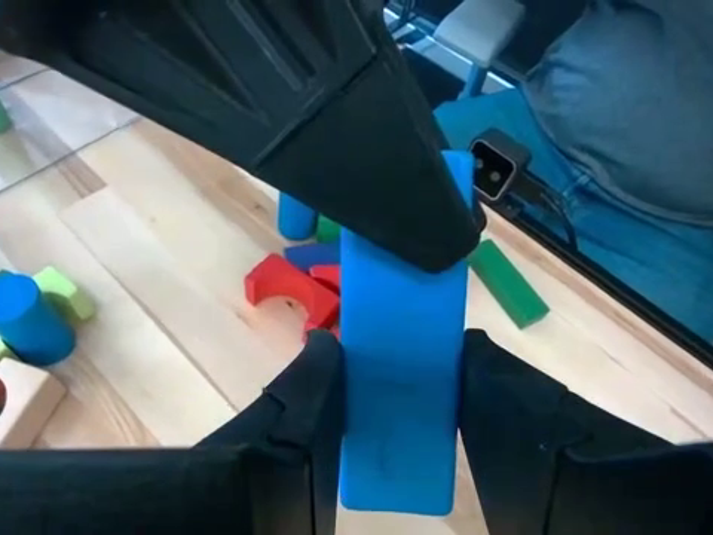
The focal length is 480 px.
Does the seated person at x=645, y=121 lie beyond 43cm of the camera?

yep

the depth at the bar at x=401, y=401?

approximately 9.2cm

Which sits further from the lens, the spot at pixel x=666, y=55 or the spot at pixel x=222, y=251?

the spot at pixel x=666, y=55

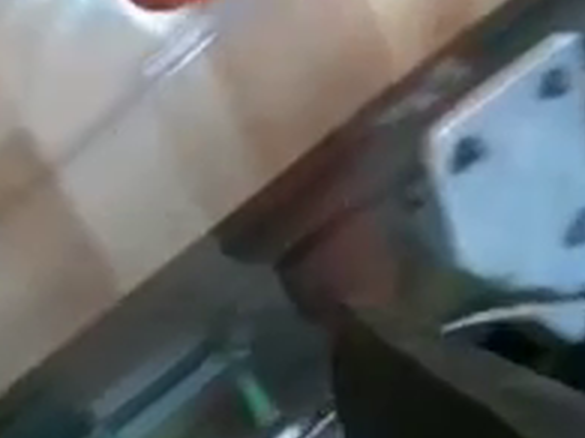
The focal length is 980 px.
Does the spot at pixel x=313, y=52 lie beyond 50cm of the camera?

nope

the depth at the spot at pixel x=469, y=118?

approximately 24.4cm

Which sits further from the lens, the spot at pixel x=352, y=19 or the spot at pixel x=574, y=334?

the spot at pixel x=352, y=19

